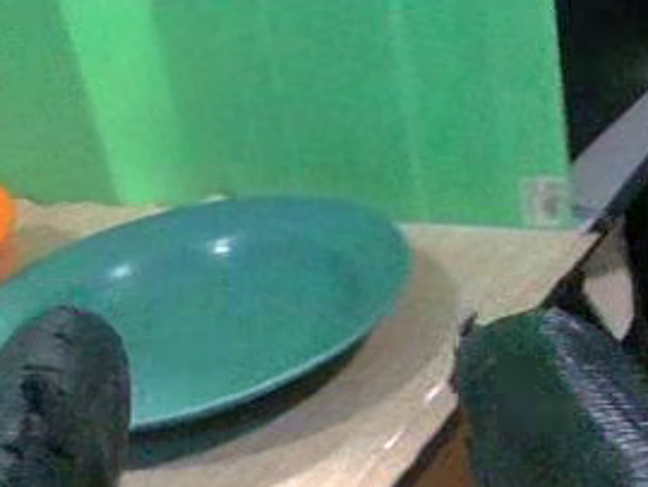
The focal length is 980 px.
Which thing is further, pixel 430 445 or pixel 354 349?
pixel 354 349

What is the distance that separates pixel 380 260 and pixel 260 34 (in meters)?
0.18

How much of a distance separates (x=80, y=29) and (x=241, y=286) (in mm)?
249

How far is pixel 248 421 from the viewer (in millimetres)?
393

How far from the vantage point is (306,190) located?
23.29 inches

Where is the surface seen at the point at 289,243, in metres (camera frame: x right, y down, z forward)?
(-0.020, 0.000, 0.518)

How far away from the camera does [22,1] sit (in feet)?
2.17

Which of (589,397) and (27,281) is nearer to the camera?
(589,397)

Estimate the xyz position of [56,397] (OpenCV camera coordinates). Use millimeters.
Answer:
(-23, 13, 80)

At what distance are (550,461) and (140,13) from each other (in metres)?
0.57

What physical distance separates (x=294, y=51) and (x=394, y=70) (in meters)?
0.06

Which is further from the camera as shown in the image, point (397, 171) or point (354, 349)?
point (397, 171)

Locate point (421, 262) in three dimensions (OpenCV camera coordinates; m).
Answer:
(0.049, 0.010, 0.511)

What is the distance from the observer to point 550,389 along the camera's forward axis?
83 millimetres

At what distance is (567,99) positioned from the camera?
511mm

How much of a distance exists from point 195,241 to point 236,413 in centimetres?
16.3

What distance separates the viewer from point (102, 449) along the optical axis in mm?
82

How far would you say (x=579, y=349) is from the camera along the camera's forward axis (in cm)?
8.8

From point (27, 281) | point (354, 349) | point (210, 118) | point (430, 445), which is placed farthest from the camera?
point (210, 118)

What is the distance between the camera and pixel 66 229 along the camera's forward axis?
66.7 centimetres

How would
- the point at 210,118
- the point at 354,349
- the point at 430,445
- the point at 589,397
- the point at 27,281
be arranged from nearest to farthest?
the point at 589,397 < the point at 430,445 < the point at 354,349 < the point at 27,281 < the point at 210,118

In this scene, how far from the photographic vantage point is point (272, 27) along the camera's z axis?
21.89 inches

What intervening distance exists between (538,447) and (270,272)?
42.8cm
